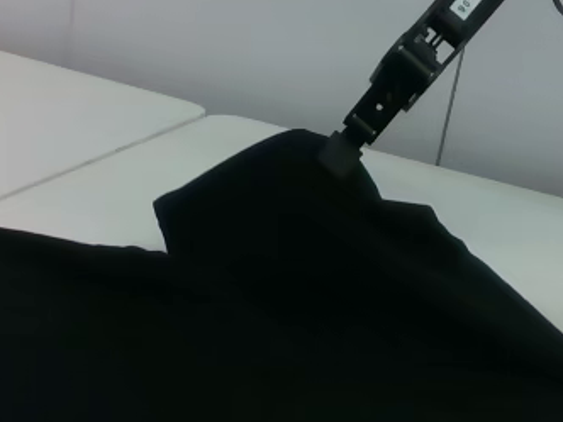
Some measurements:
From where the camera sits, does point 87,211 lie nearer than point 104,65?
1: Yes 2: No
1
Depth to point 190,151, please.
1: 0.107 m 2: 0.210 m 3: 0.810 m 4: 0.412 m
3
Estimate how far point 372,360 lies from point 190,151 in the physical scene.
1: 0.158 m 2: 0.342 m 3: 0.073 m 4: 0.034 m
2
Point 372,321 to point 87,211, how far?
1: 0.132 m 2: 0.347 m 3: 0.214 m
3
